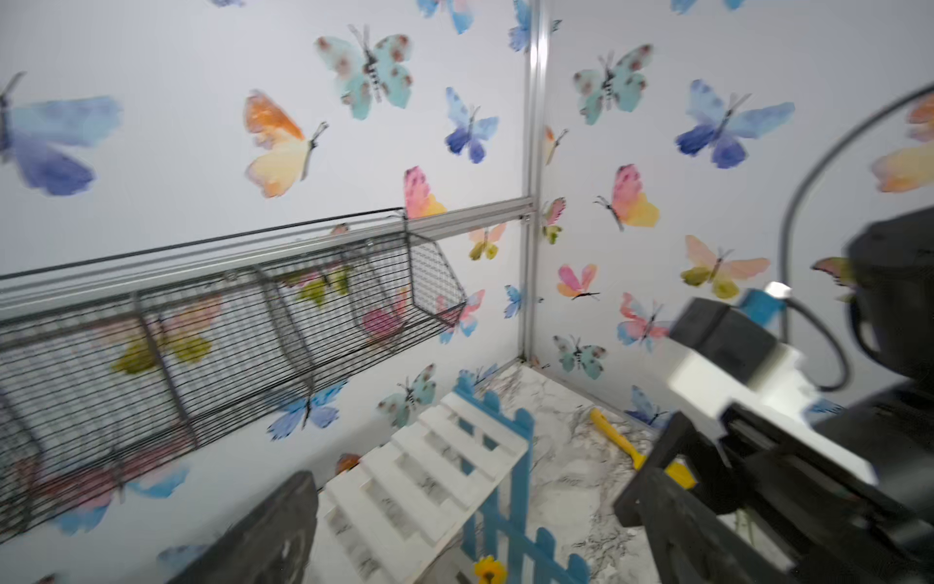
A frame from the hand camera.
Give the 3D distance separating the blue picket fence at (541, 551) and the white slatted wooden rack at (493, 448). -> 5.1in
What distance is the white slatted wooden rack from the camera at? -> 12.1in
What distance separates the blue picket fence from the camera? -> 13.4in
